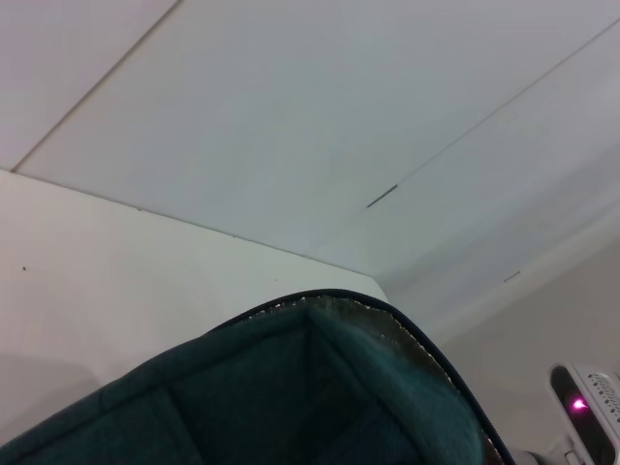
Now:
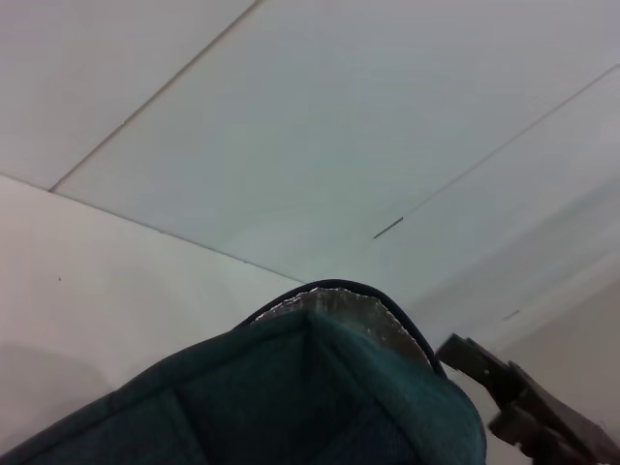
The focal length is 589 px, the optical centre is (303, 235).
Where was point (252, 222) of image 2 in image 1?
[237, 195]
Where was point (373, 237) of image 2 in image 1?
[367, 206]
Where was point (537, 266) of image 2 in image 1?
[537, 228]
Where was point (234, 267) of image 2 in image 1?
[221, 243]
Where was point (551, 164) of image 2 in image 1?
[553, 124]
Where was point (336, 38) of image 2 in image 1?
out of view
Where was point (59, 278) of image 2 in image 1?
[24, 267]
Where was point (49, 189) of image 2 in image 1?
[11, 169]
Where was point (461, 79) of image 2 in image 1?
[457, 37]
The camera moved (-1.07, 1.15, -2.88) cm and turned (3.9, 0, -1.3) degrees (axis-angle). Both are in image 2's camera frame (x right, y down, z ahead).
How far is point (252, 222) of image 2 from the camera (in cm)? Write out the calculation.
Match in image 1: (237, 195)
Lens distortion: small
Without the rotation = (237, 195) rotated by (-3.9, 0, 1.3) degrees = (238, 234)
Shift in x = 238 - 252 = -14 px
Pixels from centre = 238 - 303 = -65 px
Depth = (focal length · move right - pixels from centre · move ahead) / shift = (589 · (-1.07) - (-65) · (-2.88)) / (-14) = (-630.23 - 187.2) / (-14) = -817.43 / (-14) = 58.4 cm
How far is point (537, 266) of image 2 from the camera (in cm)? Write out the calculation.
Match in image 1: (537, 228)
Lens distortion: small
Without the rotation = (537, 228) rotated by (-3.9, 0, 1.3) degrees = (537, 273)
Shift in y = 273 - 266 = 7 px, too small to triangulate
Depth ≈ 110.6 cm
